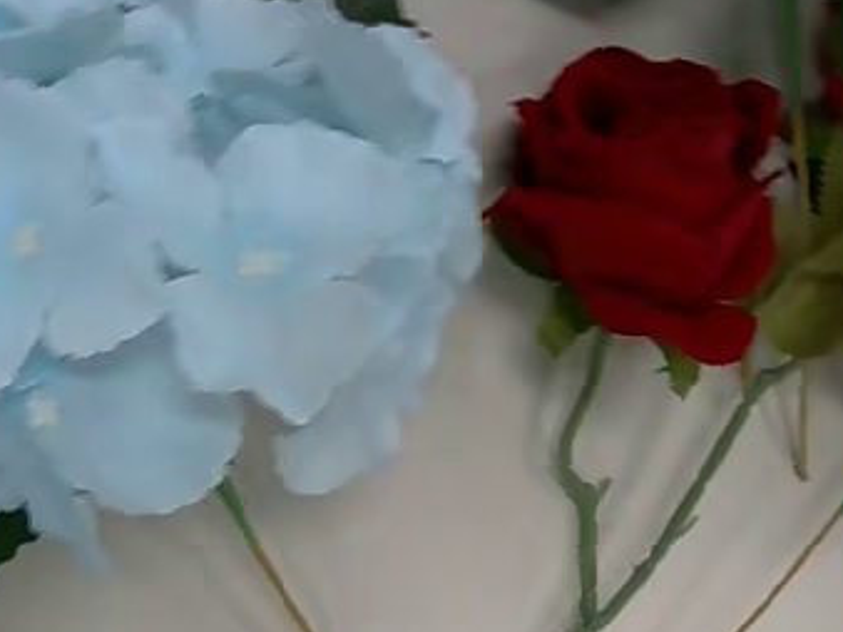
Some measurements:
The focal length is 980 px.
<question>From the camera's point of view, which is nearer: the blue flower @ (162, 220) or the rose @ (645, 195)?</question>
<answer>blue flower</answer>
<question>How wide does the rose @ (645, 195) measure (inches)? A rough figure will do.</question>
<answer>3</answer>
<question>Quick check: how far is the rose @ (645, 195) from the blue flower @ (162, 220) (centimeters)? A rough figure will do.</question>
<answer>13</answer>
